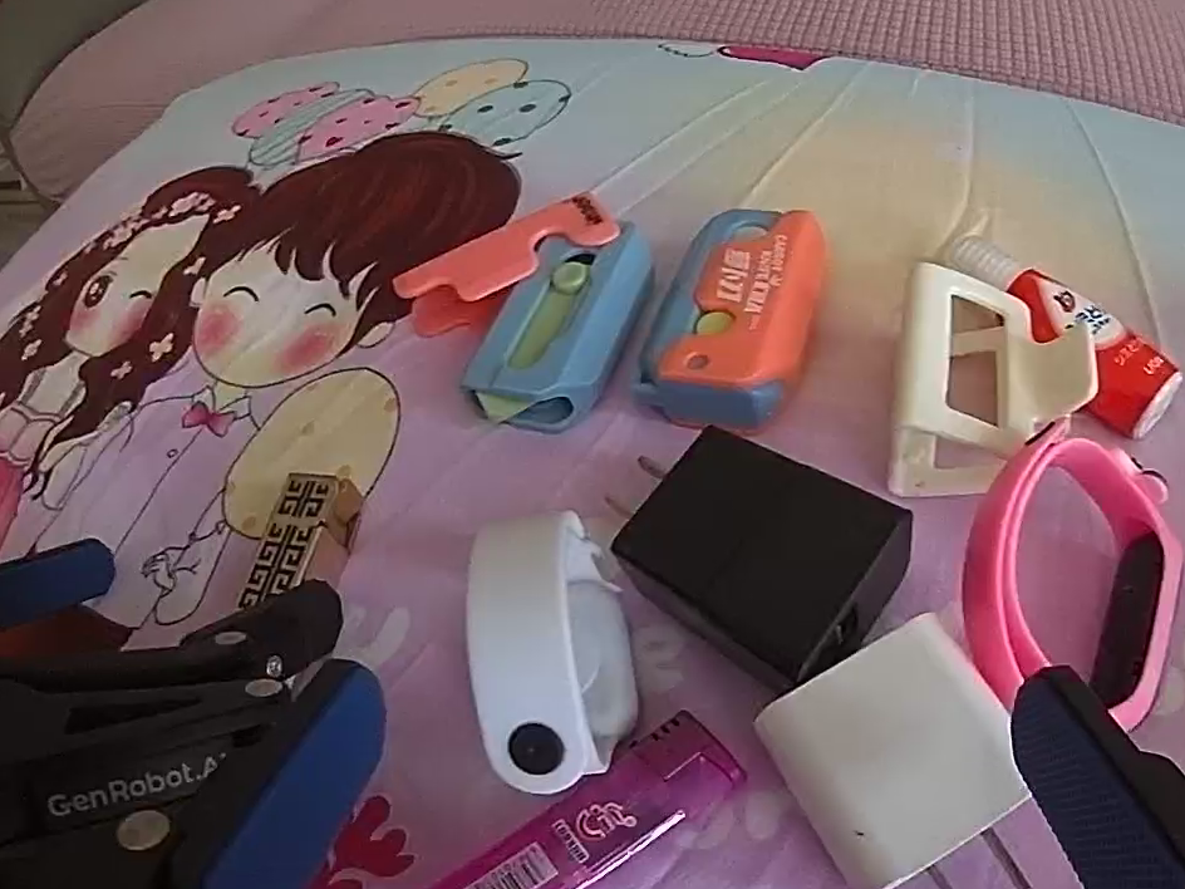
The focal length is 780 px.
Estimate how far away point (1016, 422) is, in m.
0.164
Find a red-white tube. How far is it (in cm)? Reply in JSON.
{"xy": [1116, 347], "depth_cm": 17.6}
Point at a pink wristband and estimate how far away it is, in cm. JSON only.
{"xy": [1068, 575], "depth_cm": 16.1}
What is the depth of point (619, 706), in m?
0.150
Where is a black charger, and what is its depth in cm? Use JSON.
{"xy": [758, 561], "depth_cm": 14.8}
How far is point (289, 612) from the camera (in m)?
0.155
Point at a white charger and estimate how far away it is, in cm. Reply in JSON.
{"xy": [885, 769], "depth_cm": 12.3}
